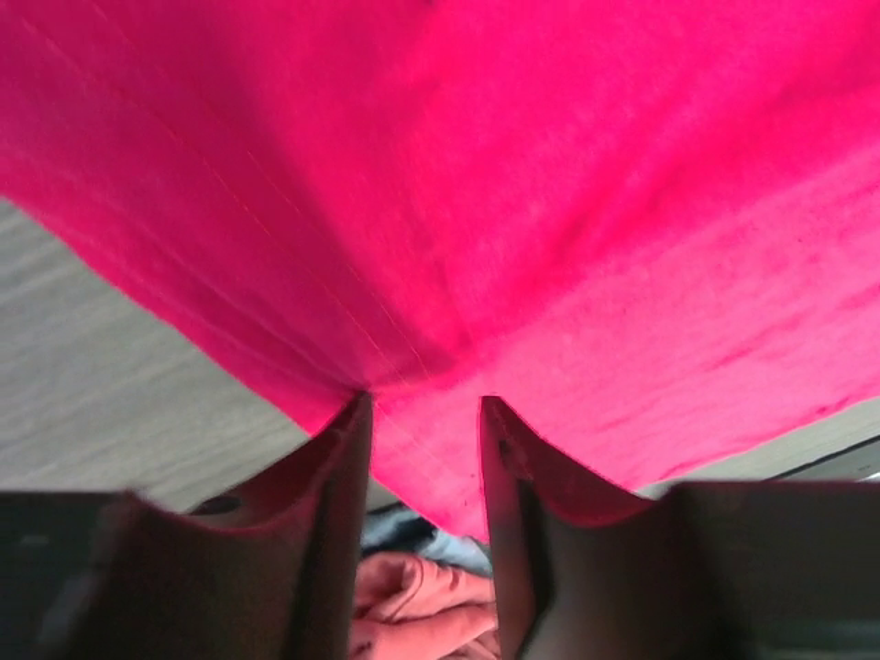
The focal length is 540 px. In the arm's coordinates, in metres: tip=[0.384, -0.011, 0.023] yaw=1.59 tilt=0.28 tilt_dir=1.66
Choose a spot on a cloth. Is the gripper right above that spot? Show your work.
Cloth: at (591, 212)
Spot straight below the gripper: (422, 380)
Offset right in the picture: about 0.038 m
Offset up in the picture: about 0.052 m
Picture right, in the arm's axes = (cos(yaw), sin(yaw)) = (cos(1.59), sin(1.59)) = (-0.019, 1.000)
Picture up, in the arm's axes = (-sin(yaw), cos(yaw)) = (-1.000, -0.019)
Move = offset right * picture right + offset up * picture up = 0.038 * (-0.019, 1.000) + 0.052 * (-1.000, -0.019) = (-0.053, 0.037) m
New position = tip + move = (0.384, -0.011) + (-0.053, 0.037) = (0.331, 0.026) m
Length of the move = sqrt((-0.053)^2 + 0.037^2) = 0.065 m
Lined up (within 0.02 m)? 0.065 >= 0.02, so no
